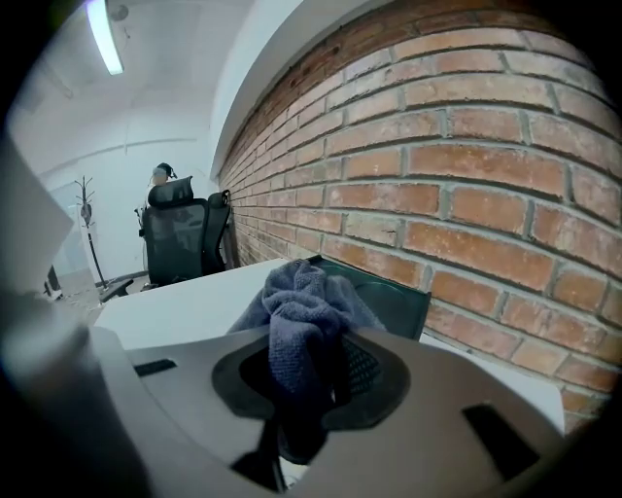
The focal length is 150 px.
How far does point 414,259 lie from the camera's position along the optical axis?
0.21 m

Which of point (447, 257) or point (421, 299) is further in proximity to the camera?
point (421, 299)

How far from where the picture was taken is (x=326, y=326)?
78mm

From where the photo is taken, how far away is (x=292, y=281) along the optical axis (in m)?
0.10

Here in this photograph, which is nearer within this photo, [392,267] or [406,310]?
[406,310]

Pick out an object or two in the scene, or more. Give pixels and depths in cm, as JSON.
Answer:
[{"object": "cloth", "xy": [299, 316], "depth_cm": 7.8}]

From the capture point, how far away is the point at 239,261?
136.1cm

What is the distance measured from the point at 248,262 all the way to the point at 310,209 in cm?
86.4

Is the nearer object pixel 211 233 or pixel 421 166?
pixel 421 166

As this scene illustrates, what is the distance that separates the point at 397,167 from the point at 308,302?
0.24 meters

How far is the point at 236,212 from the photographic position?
1133mm

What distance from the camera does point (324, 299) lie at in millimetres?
96

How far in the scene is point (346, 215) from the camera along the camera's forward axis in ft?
0.98

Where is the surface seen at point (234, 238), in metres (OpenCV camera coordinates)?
(-0.790, -0.097, 1.356)

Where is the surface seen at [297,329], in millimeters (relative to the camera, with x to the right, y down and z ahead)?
(-8, 42, 71)

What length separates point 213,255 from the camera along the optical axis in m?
1.10

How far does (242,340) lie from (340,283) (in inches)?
2.90

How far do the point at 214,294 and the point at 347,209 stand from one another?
37.4 centimetres
